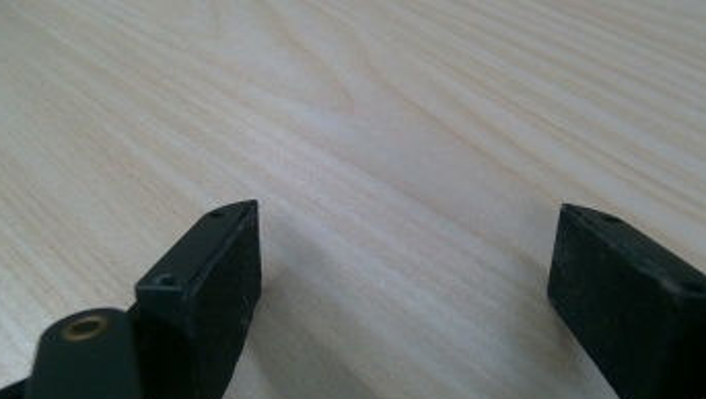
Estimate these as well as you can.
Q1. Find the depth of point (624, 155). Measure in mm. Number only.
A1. 126

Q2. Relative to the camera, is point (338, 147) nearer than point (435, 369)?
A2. No.

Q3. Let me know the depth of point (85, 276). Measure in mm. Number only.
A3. 111

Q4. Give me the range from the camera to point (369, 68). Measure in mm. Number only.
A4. 144

